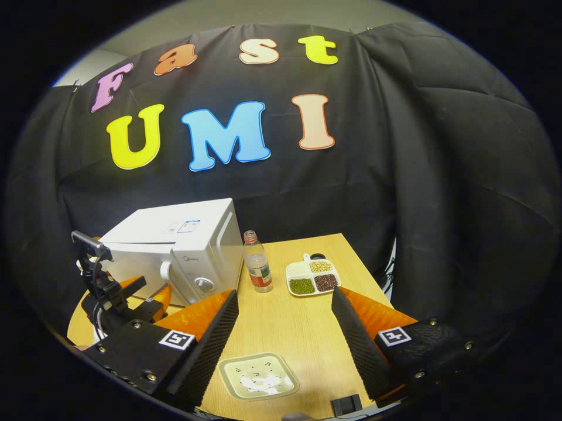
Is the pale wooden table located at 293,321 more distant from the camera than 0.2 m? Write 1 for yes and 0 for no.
1

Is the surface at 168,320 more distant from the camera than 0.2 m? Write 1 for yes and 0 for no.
0

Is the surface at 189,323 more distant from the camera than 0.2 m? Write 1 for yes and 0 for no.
0

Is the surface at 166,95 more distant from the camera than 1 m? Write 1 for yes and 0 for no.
0

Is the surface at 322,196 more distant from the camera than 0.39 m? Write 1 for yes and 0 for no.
1

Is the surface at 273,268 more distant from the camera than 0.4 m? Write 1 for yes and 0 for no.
1

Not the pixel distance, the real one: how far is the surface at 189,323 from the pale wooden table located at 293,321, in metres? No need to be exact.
about 0.41 m

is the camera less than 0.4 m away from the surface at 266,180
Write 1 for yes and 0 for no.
0

